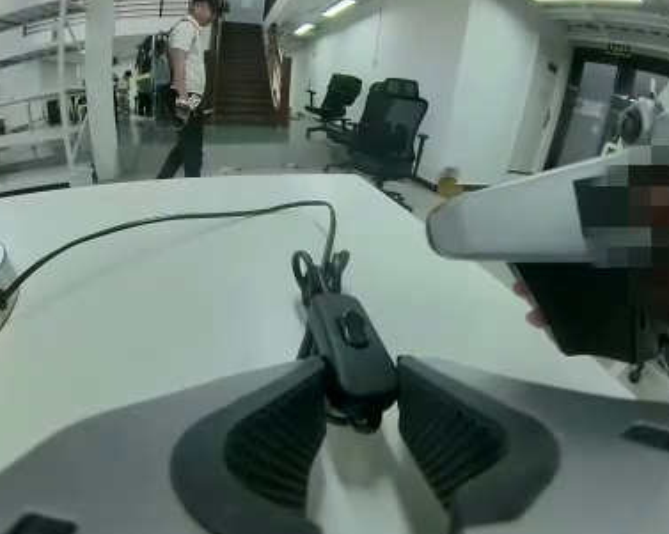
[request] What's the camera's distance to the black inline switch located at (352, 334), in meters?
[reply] 0.111 m.
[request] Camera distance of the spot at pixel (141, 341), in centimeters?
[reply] 14.9 cm.
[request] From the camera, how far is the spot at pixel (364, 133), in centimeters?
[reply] 235.1 cm.
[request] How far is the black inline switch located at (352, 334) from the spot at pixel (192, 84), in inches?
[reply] 84.5 in.
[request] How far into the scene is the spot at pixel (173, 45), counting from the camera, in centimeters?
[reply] 127.4 cm.
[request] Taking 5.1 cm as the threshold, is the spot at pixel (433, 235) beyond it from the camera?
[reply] Yep.
